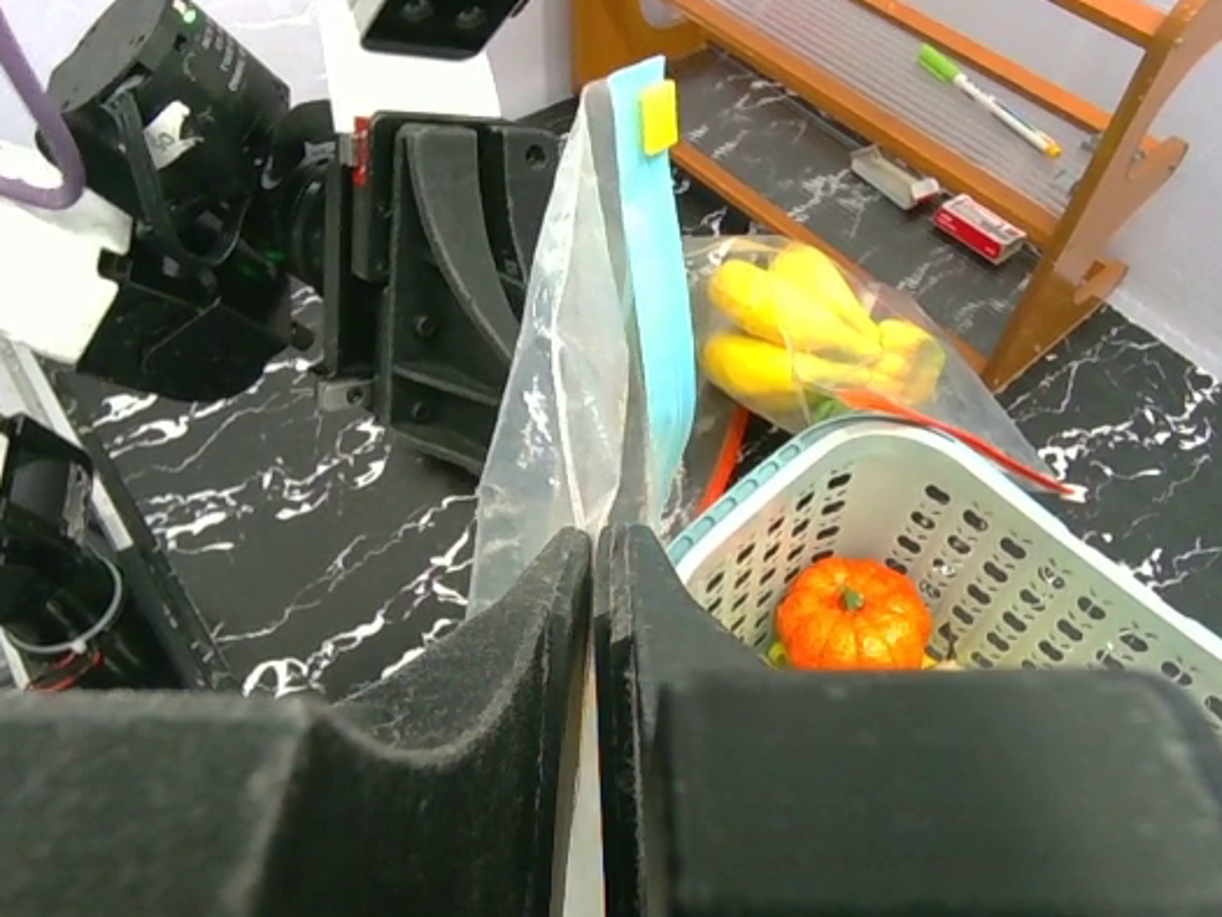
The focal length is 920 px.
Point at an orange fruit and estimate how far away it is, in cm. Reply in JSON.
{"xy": [850, 615], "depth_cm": 47.5}
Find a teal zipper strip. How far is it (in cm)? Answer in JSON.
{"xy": [650, 313], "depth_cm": 17.1}
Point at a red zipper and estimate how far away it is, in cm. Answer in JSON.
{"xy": [953, 431], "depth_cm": 46.9}
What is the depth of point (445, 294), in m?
0.292
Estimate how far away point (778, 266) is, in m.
0.535
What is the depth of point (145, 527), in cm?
59.5
